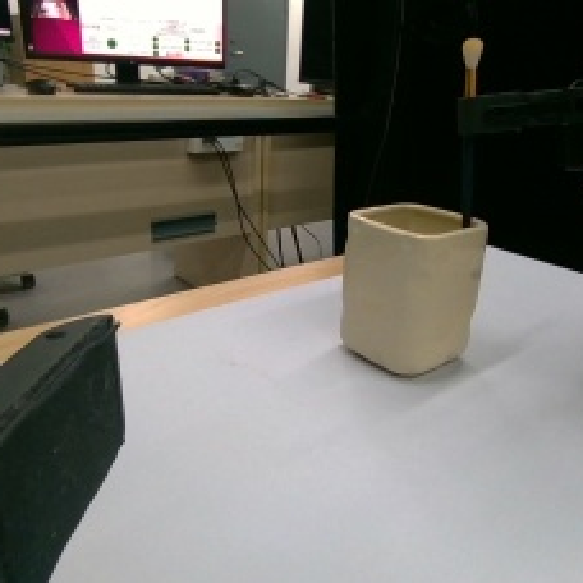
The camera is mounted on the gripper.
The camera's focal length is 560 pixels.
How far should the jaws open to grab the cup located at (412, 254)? 9.6 cm
